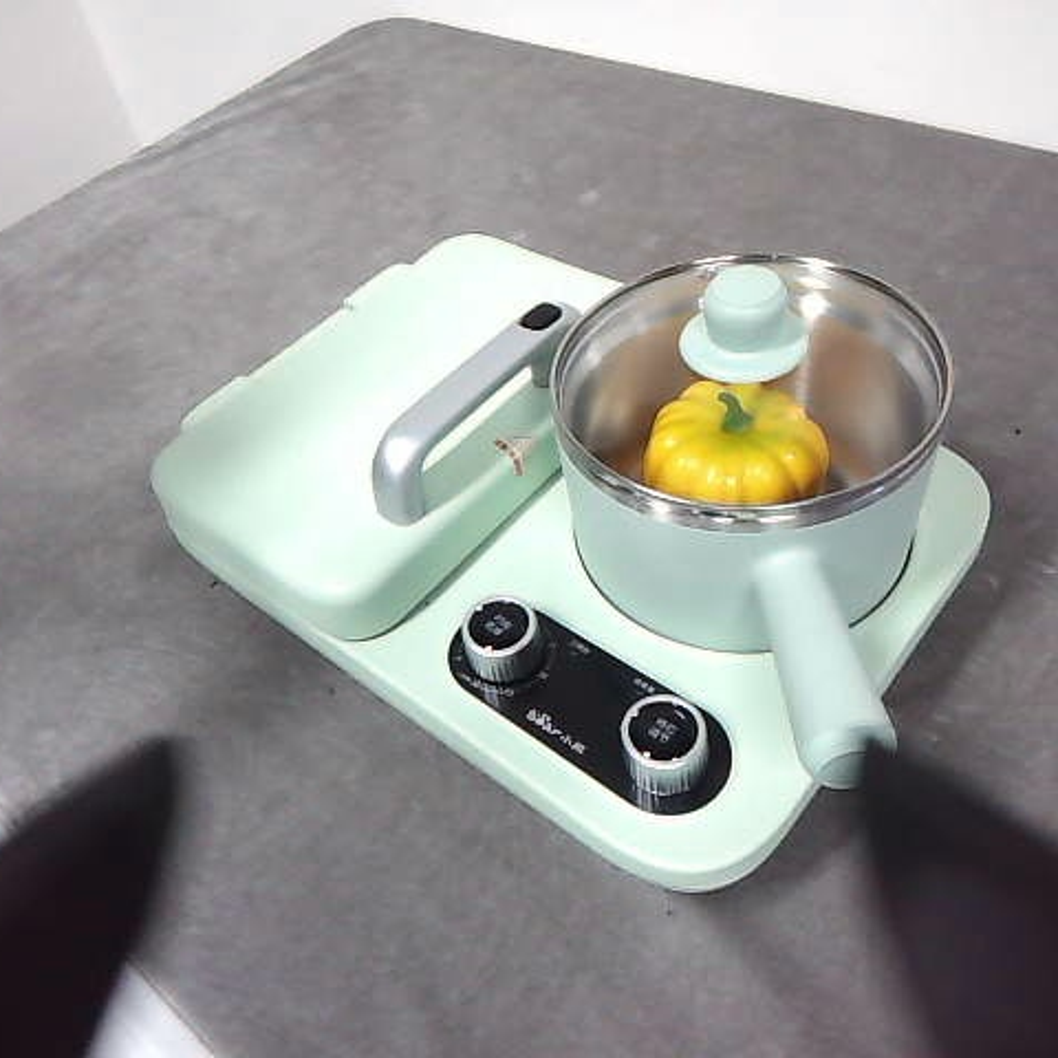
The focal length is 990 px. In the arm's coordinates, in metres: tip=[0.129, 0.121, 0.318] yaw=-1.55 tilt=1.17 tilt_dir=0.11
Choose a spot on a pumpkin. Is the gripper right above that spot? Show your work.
Pumpkin: at (732, 441)
Spot straight below the gripper: below the image
Gap right in the image ≈ 0.062 m
Gap up in the image ≈ 0.268 m
Image right, in the arm's axes = (cos(yaw), sin(yaw)) = (cos(-1.55), sin(-1.55)) = (0.021, -1.000)
Image up, in the arm's axes = (-sin(yaw), cos(yaw)) = (1.000, 0.021)
Move = gap right × image right + gap up × image up = 0.062 × (0.021, -1.000) + 0.268 × (1.000, 0.021) = (0.269, -0.056) m
Target = tip + move = (0.129, 0.121) + (0.269, -0.056) = (0.398, 0.065) m
Length of the move = √(0.269² + (-0.056)²) = 0.275 m
Lined up (within 0.02 m)? 0.275 ≥ 0.02, so no
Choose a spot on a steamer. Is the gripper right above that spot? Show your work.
Steamer: at (719, 578)
Spot straight below the gripper: below the image
Gap right in the image ≈ 0.045 m
Gap up in the image ≈ 0.194 m
Image right, in the arm's axes = (cos(yaw), sin(yaw)) = (cos(-1.55), sin(-1.55)) = (0.021, -1.000)
Image up, in the arm's axes = (-sin(yaw), cos(yaw)) = (1.000, 0.021)
Move = gap right × image right + gap up × image up = 0.045 × (0.021, -1.000) + 0.194 × (1.000, 0.021) = (0.195, -0.041) m
Target = tip + move = (0.129, 0.121) + (0.195, -0.041) = (0.324, 0.080) m
Length of the move = √(0.195² + (-0.041)²) = 0.199 m
Lined up (within 0.02 m)? 0.199 ≥ 0.02, so no
